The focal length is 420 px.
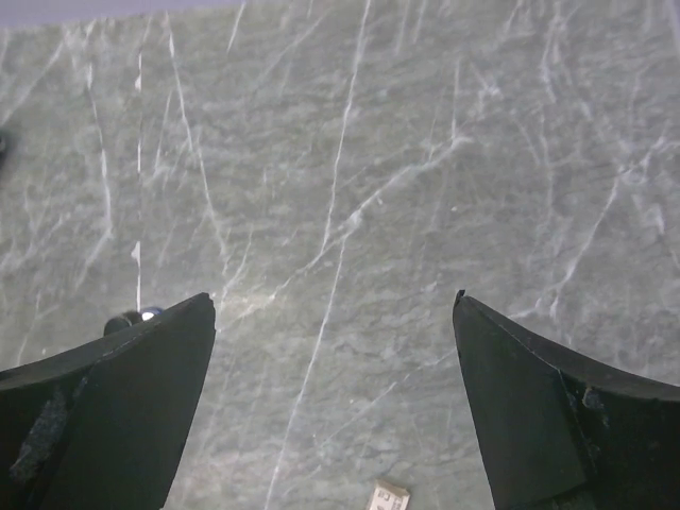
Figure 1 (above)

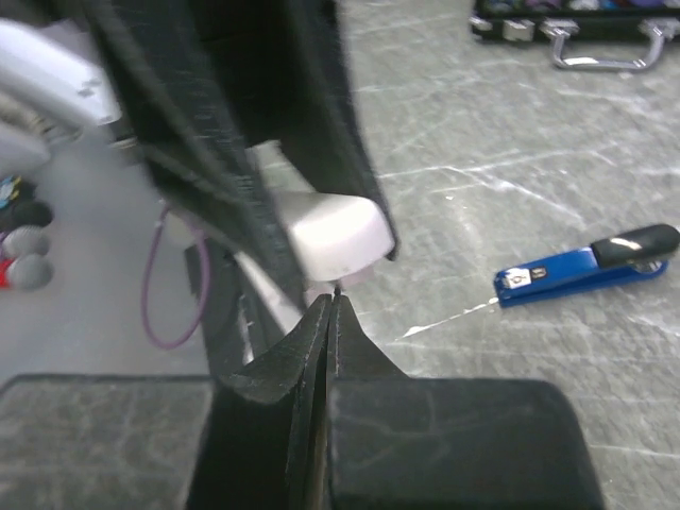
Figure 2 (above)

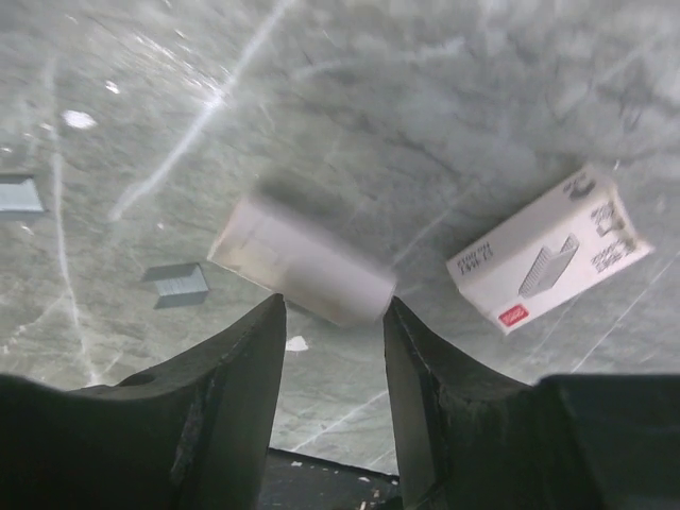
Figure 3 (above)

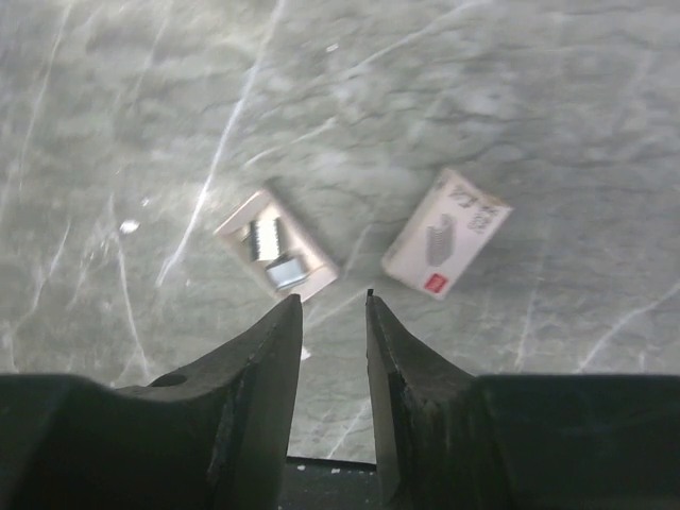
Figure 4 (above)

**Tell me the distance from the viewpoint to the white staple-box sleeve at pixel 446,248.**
184 millimeters

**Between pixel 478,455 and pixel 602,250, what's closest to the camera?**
pixel 478,455

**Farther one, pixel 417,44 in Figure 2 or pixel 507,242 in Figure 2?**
pixel 417,44 in Figure 2

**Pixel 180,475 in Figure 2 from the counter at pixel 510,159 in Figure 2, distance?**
486 millimeters

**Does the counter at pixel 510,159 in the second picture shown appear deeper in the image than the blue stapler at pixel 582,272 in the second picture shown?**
yes

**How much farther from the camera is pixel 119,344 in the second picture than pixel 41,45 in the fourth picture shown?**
355 millimeters

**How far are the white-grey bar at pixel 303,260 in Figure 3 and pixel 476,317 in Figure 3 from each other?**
74 millimeters

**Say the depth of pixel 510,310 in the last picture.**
214 millimeters

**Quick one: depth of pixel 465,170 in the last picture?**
189 millimeters

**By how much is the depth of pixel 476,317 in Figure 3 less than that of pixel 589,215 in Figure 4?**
35 millimeters

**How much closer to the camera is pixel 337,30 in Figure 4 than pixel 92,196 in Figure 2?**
462 millimeters

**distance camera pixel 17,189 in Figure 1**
455 millimeters

